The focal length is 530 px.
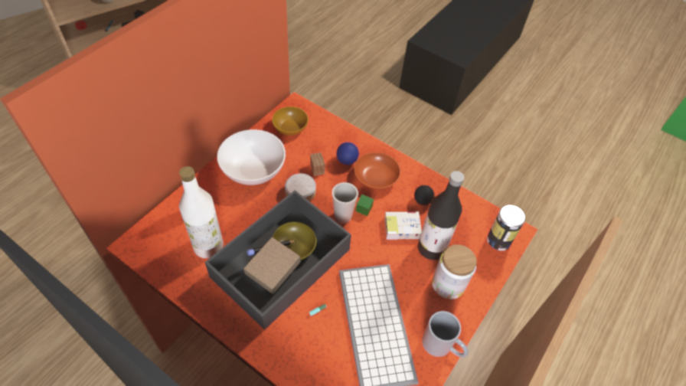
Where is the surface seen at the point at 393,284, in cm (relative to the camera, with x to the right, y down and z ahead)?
(12.4, 22.6, 130.6)

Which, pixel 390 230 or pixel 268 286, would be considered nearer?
pixel 268 286

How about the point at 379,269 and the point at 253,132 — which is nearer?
the point at 379,269

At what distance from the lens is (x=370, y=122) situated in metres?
2.738

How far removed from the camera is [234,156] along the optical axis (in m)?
1.523

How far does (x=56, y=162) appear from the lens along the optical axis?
111.0cm

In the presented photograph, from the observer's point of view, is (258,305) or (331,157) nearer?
(258,305)

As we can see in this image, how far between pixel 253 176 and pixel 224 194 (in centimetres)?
9.5

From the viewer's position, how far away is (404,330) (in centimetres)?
123.6

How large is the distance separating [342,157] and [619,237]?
5.110 feet

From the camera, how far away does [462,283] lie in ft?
4.059

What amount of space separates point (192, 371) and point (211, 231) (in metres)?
0.904

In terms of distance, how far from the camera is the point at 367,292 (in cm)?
128.7

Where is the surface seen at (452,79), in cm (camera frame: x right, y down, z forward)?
(54.8, -56.7, 263.1)

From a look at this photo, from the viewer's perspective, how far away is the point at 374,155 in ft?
5.057

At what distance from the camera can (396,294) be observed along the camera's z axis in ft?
4.233

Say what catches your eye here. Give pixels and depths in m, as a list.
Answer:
- keyboard [377, 328]: 1.233 m
- box [272, 265]: 1.270 m
- ball [347, 153]: 1.496 m
- bowl [290, 120]: 1.638 m

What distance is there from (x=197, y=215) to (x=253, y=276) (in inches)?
7.80
